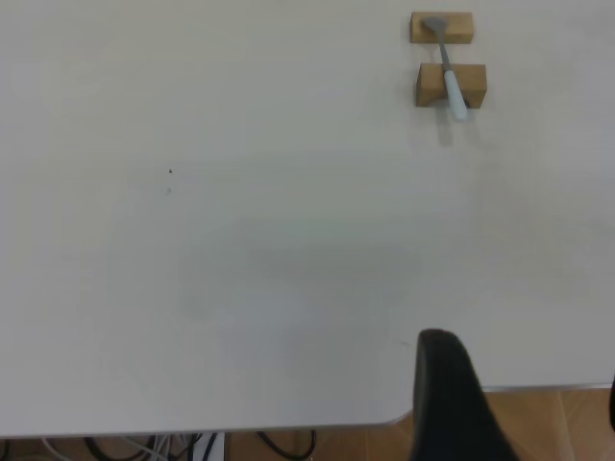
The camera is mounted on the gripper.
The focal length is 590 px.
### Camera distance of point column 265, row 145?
~56.8 centimeters

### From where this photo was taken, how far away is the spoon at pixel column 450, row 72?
~55.2 centimeters

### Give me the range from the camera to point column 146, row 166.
~56.1 centimeters

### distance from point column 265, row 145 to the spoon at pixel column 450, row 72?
~18.6 centimeters

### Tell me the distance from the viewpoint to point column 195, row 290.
~50.8 centimeters

